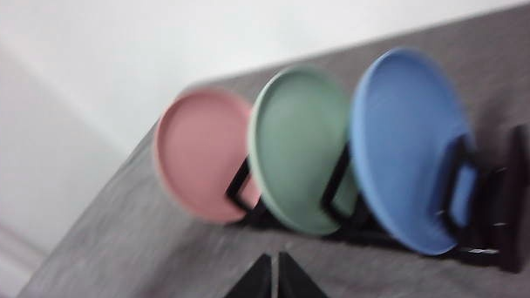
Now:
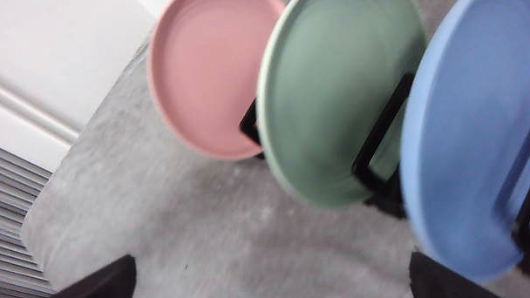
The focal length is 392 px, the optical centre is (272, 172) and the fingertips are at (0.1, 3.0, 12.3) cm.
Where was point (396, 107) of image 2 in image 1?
[346, 162]
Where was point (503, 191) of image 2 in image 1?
[430, 199]
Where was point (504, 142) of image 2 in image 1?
[423, 166]
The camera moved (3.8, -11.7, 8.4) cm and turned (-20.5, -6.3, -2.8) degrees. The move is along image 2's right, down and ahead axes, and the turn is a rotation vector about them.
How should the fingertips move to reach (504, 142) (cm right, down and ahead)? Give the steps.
In image 1: (423, 166)
Lens distortion: small
Without the rotation = (423, 166) rotated by (20.5, 6.3, 2.8) degrees = (492, 24)
Shift in y = 24 - 142 = -118 px
Pixels from centre = 24 - 172 = -148 px
Depth = (focal length · move down - pixels from centre · move ahead) / shift = (392 · (-11.7) - (-148) · 8.4) / (-118) = (-4586.4 - (-1243.2)) / (-118) = -3343.2 / (-118) = 28.3 cm
Right of the camera ≈ 16.5 cm
Down from the camera ≈ -2.1 cm
From the fingertips = (right, down, depth) - fingertips = (16.5, -2.1, 28.3) - (0.1, 3.0, 12.3) = (16.4, -5.1, 16.0) cm
Would closing now pinch that exact spot? no
